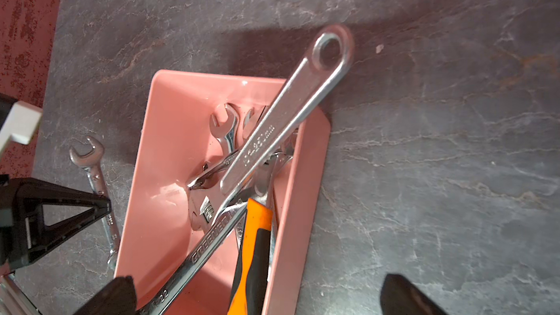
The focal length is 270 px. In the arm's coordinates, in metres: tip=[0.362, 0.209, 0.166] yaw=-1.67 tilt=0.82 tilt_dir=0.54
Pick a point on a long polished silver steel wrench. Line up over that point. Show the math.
Long polished silver steel wrench: pixel (282, 129)
Going straight down, the gripper lands at: (355, 234)
Offset right in the image ~ -0.023 m
Offset up in the image ~ 0.070 m
Image right, in the arm's axes = (cos(yaw), sin(yaw)) = (cos(-1.67), sin(-1.67)) = (-0.099, -0.995)
Image up, in the arm's axes = (-sin(yaw), cos(yaw)) = (0.995, -0.099)
Move = offset right * image right + offset up * image up = -0.023 * (-0.099, -0.995) + 0.070 * (0.995, -0.099) = (0.072, 0.016) m
Target = tip + move = (0.362, 0.209) + (0.072, 0.016) = (0.434, 0.225) m
Length of the move = sqrt(0.072**2 + 0.016**2) = 0.074 m
Lined up before moving (within 0.02 m)? 0.074 >= 0.02, so no
